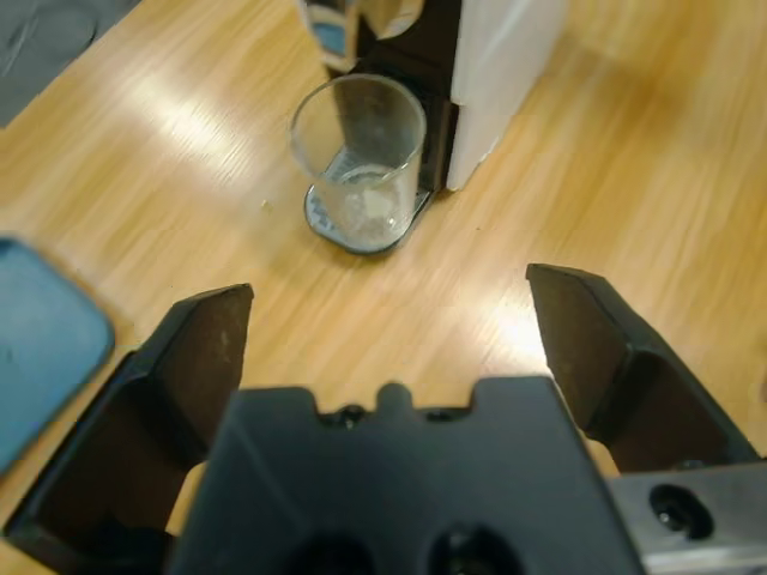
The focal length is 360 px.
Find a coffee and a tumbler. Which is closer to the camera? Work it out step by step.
Coffee: pixel (368, 207), depth ≈ 21.2 cm
Tumbler: pixel (357, 151), depth ≈ 27.4 cm
Compare the depths: 21.2 < 27.4
Answer: coffee
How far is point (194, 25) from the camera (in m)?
0.363
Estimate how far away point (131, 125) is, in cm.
33.0
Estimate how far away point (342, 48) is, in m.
0.161
